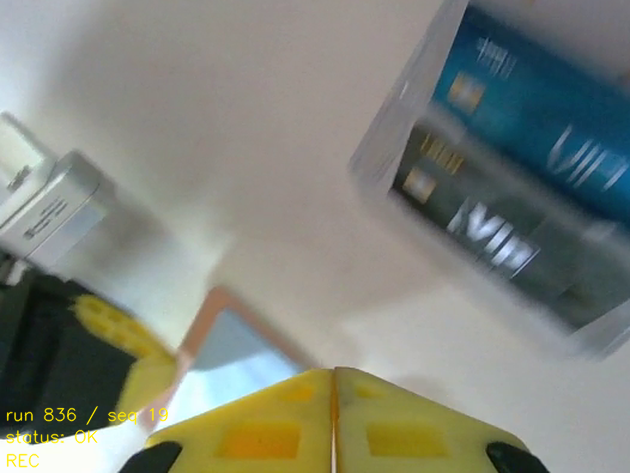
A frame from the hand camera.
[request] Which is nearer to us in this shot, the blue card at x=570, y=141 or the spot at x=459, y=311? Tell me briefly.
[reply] The blue card at x=570, y=141, by the look of it.
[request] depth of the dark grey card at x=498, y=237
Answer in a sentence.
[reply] It's roughly 163 mm from the lens.
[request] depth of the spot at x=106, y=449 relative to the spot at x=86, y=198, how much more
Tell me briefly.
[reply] Approximately 114 mm.
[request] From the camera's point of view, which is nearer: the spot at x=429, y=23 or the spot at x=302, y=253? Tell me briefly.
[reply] Looks like the spot at x=429, y=23.
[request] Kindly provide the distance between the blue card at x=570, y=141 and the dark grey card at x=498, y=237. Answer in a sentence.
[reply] I'd say 40 mm.
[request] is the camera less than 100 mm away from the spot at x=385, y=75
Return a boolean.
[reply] False
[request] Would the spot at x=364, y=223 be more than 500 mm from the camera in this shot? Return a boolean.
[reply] False
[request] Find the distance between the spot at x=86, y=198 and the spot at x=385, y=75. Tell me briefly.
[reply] ~135 mm
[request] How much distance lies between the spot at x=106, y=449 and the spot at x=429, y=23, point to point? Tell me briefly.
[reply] Approximately 309 mm.
